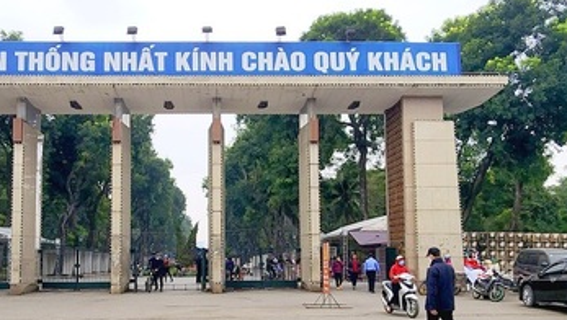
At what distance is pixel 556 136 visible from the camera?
30.9 meters

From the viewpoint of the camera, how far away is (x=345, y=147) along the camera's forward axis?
36.0 meters

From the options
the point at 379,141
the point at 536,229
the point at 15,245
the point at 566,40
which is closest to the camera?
the point at 15,245

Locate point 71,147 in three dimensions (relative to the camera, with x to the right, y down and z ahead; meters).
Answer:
(-13.33, -0.74, 39.52)

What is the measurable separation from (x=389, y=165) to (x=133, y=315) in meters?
13.4

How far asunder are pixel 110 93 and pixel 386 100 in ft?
33.4

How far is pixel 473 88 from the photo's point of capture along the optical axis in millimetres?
22749

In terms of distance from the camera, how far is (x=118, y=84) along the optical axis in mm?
22016

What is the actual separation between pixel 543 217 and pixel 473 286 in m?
27.8

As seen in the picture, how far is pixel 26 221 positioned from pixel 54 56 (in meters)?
5.95

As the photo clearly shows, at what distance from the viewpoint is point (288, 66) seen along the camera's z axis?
22798 millimetres

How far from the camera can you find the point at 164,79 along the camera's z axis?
2221 centimetres

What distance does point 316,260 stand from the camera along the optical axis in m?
22.8

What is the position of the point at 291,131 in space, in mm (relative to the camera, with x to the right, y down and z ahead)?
(454, -1562, 35329)

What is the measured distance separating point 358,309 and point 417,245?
617cm

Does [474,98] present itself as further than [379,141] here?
No

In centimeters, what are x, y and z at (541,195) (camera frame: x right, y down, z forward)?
(1898, 262, 4652)

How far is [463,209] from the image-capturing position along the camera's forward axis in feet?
121

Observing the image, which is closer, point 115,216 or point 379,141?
point 115,216

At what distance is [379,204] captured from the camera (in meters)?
49.4

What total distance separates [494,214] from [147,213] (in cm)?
3395

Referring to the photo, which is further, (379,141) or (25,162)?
(379,141)

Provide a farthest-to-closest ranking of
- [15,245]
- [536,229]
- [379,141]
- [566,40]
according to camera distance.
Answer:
[536,229], [379,141], [566,40], [15,245]
